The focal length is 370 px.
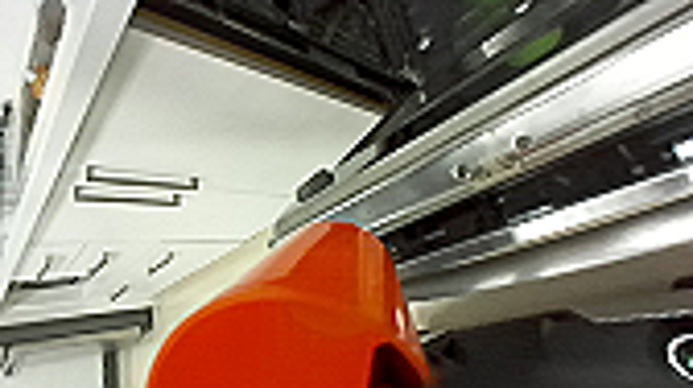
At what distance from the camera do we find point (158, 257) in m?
1.466

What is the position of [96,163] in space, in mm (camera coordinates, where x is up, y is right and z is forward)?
(63, -505, 755)

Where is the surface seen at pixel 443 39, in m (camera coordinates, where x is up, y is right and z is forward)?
(0.343, 0.216, 0.823)

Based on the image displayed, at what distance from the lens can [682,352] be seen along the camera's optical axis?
1.478 feet

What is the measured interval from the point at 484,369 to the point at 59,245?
1.194m

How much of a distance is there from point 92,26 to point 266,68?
0.249m

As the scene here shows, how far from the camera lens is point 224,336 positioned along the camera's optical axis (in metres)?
0.100

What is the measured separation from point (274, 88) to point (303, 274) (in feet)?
1.990

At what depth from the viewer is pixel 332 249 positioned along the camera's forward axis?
131 millimetres

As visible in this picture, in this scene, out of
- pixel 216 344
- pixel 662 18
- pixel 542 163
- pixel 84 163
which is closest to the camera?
pixel 216 344

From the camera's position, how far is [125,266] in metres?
1.454

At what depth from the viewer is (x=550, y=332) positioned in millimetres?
574

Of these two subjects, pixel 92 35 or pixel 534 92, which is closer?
pixel 534 92

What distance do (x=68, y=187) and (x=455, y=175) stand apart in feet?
2.932

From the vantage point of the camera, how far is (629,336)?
1.642ft

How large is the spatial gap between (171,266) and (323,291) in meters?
1.727

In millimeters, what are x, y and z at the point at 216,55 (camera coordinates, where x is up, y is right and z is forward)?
(208, -193, 557)

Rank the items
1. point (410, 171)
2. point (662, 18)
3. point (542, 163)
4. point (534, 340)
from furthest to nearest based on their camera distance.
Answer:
point (534, 340) > point (410, 171) > point (542, 163) > point (662, 18)

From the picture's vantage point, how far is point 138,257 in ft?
4.579

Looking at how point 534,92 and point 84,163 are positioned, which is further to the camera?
point 84,163

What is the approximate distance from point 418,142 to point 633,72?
5.24 inches

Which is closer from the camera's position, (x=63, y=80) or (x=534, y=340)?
(x=63, y=80)

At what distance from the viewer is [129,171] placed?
32.17 inches
